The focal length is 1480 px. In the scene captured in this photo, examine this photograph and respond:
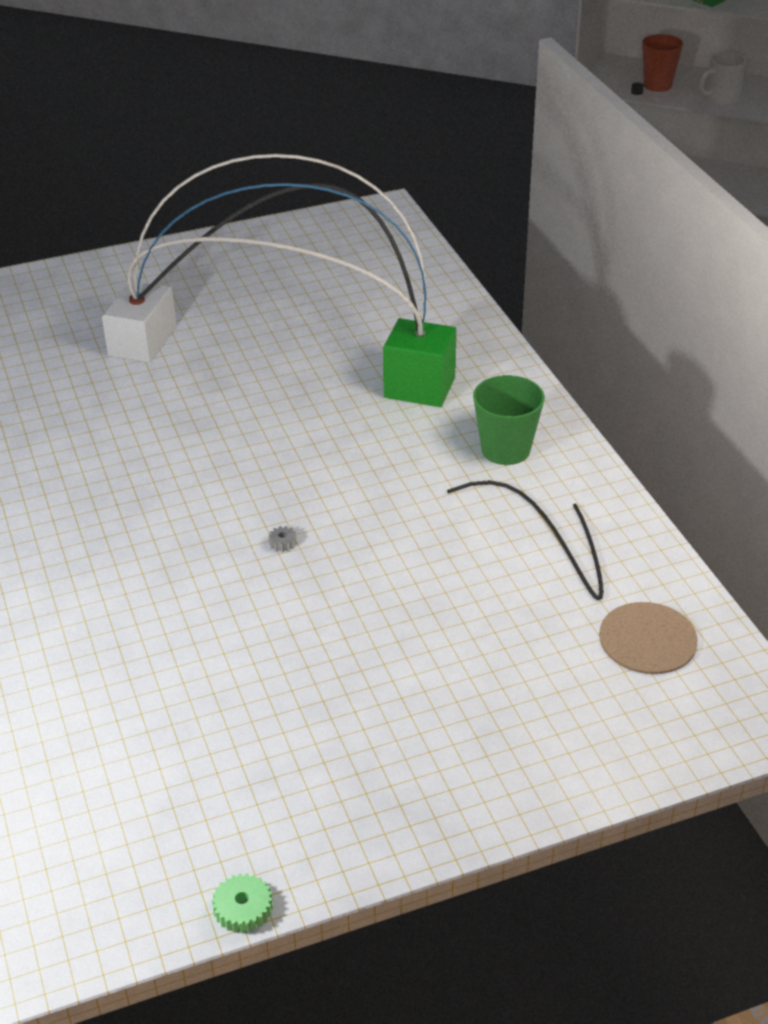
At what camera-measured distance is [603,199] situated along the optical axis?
2.17 metres

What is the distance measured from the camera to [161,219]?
140.85 inches

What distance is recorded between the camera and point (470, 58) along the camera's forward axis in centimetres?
413.0

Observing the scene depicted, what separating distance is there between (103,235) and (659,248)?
6.043ft

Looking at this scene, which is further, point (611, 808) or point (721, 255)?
point (721, 255)

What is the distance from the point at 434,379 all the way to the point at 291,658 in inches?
18.31

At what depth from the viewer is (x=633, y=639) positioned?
5.099 feet

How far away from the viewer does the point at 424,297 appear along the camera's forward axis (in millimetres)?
1810

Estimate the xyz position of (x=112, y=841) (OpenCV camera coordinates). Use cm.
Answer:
(-25.2, 30.6, 137.1)

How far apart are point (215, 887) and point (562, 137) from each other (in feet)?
4.45

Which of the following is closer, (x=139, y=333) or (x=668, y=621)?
(x=668, y=621)

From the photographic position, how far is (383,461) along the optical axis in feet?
5.87

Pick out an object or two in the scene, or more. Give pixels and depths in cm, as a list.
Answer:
- coaster [648, 638]: 155.5 cm
- cup [507, 431]: 173.7 cm

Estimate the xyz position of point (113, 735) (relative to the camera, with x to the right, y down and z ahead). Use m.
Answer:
(-0.269, 0.222, 1.468)

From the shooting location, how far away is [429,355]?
1.82m

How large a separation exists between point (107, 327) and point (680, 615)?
843 mm

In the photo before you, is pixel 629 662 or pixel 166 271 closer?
pixel 629 662

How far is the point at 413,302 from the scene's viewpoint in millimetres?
1832
